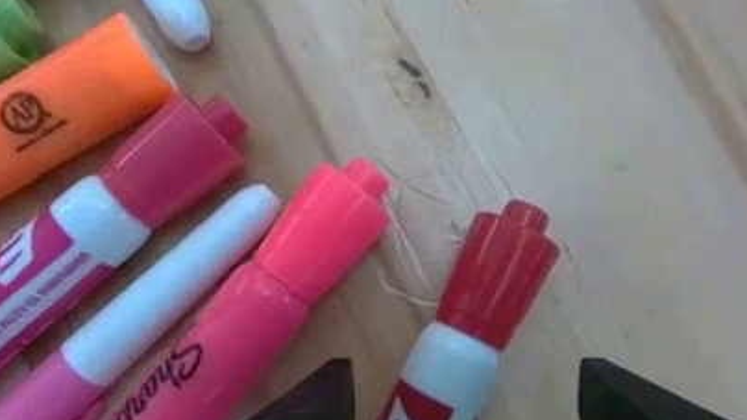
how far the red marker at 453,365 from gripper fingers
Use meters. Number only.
0.004
